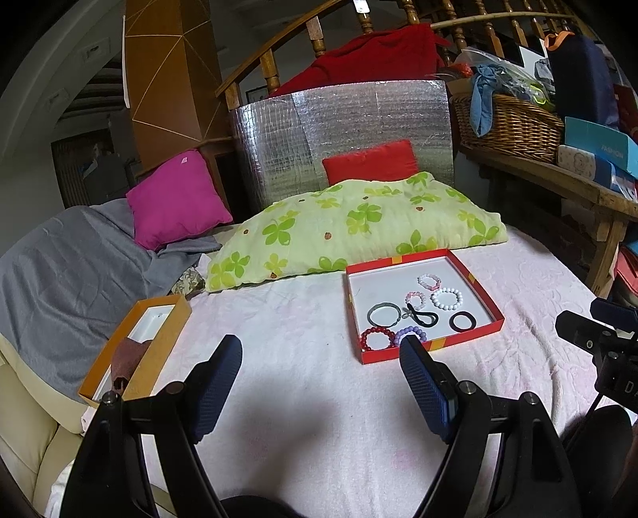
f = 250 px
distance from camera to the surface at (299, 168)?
1.078 metres.
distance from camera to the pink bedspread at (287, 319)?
0.501 metres.
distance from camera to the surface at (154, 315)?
0.581 metres.
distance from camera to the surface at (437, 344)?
0.346 metres.
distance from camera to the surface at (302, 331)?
0.461 metres.
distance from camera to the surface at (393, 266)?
0.571 metres.
